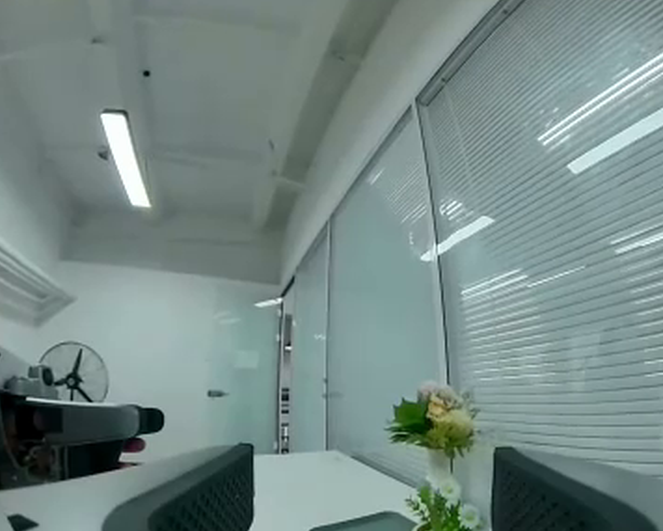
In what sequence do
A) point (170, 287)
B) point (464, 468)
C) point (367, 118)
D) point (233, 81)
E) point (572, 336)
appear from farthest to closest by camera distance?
point (170, 287) → point (233, 81) → point (367, 118) → point (464, 468) → point (572, 336)

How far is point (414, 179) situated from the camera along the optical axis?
3.560 feet

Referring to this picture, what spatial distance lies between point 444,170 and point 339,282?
907mm

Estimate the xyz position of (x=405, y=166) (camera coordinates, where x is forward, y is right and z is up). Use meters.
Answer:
(1.177, 0.307, 0.434)

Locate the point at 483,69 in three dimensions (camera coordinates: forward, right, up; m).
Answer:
(0.794, 0.483, 0.689)

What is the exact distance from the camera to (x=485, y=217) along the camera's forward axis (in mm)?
704

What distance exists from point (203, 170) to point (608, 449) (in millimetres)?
3541

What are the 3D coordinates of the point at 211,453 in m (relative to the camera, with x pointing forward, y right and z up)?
(0.072, -0.038, -0.055)

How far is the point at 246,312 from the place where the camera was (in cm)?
340.7

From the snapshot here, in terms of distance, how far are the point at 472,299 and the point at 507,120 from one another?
1.716ft

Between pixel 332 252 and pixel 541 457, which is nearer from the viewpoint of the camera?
pixel 541 457

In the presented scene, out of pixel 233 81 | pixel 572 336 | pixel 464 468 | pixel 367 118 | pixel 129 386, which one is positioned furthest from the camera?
pixel 129 386

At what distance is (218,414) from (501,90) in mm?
3538

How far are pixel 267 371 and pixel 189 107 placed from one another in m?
2.828

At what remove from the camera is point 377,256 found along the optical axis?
1.264m

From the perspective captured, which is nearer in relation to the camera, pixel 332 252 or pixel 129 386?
pixel 332 252

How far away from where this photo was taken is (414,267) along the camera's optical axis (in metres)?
0.973

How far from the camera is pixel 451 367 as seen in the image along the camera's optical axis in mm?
709

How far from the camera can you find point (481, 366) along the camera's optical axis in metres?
0.614

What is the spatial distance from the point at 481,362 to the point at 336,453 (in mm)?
965

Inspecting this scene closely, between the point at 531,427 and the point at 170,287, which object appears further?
the point at 170,287

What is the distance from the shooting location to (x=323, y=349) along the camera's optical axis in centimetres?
173.1

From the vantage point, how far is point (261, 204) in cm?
342.6
